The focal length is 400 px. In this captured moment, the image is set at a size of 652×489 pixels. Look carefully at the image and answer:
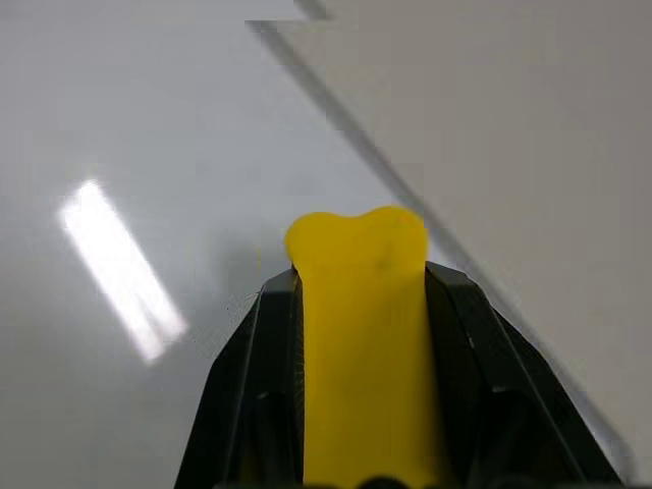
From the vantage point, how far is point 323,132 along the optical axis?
0.484ft

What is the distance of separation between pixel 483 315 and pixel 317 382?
0.111ft

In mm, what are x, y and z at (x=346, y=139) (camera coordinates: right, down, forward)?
(10, -39, 149)

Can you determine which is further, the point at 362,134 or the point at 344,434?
the point at 362,134

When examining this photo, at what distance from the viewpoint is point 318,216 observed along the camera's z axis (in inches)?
3.77

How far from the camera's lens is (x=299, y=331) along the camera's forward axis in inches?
2.94

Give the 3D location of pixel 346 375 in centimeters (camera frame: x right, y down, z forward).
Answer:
(0.5, 2.6, 7.9)

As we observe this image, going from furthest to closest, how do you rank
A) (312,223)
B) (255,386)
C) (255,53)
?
(255,53) > (312,223) > (255,386)

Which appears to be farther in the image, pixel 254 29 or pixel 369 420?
pixel 254 29

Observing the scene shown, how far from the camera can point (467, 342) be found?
0.064 metres

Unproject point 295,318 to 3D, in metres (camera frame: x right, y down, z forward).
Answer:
(-0.004, 0.013, 0.073)

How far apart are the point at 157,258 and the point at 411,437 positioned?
0.090m

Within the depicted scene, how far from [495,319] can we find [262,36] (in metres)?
0.135

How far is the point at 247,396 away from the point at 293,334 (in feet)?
0.043

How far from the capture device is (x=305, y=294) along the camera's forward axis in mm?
86

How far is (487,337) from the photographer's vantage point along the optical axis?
0.065 meters

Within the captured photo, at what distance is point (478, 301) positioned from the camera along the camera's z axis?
0.073 meters

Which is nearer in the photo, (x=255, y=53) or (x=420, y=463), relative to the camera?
(x=420, y=463)

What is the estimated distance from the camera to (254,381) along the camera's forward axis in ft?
0.202

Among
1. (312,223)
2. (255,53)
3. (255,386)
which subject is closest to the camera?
(255,386)

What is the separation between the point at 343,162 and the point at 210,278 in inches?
2.45

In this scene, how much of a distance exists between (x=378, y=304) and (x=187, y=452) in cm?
4.5

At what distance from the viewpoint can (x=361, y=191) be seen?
0.143 metres
